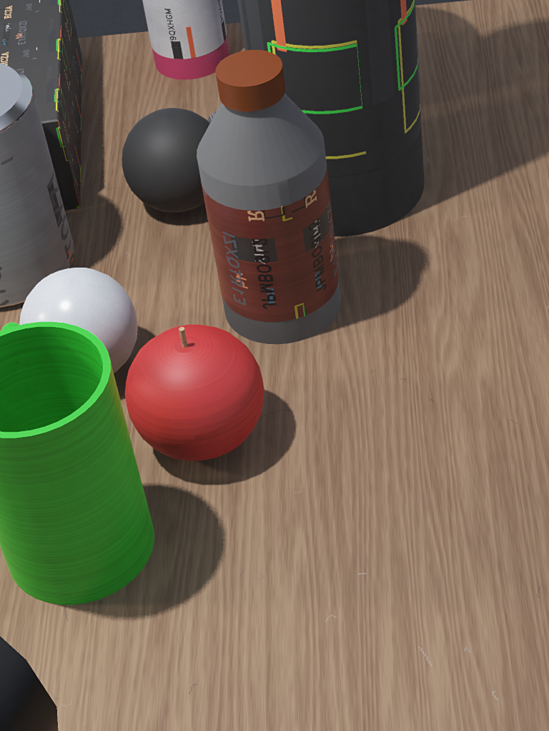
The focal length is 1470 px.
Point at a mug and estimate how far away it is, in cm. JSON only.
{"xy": [66, 467], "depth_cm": 57.0}
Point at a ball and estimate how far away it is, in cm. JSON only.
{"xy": [166, 159], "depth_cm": 77.6}
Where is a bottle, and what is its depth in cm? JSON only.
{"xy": [268, 205], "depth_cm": 67.0}
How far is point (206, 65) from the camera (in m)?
0.911
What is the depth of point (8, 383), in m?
0.614
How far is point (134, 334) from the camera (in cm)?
70.6
